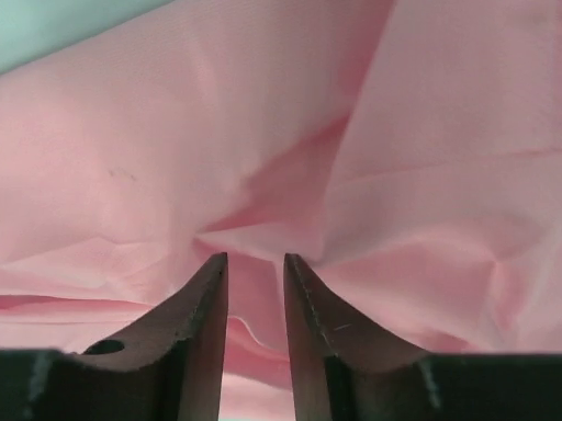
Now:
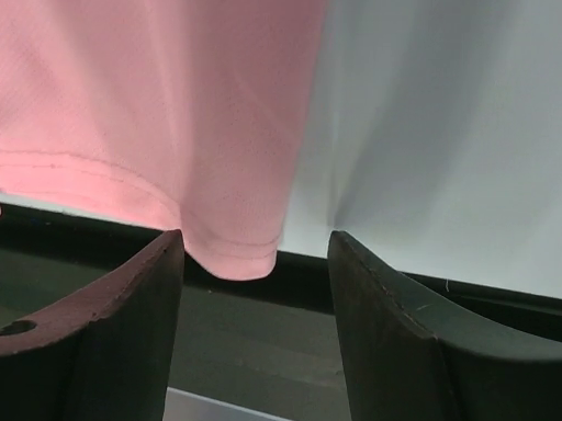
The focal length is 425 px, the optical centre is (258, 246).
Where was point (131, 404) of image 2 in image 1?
on the gripper
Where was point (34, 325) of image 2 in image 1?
on the gripper
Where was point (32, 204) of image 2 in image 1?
out of view
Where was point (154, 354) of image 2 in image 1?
on the gripper
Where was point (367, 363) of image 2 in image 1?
on the gripper
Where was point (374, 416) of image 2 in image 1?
on the gripper
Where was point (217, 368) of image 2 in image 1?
out of view
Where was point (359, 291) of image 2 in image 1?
on the gripper
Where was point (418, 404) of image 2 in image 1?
on the gripper
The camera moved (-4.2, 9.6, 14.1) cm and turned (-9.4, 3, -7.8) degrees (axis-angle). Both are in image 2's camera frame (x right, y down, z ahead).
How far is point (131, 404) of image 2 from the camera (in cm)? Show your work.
Same point in image 1: it moves with the camera, so can't triangulate
Depth ≈ 9.8 cm
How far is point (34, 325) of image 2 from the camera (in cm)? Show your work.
Same point in image 1: it moves with the camera, so can't triangulate
Depth ≈ 7.8 cm
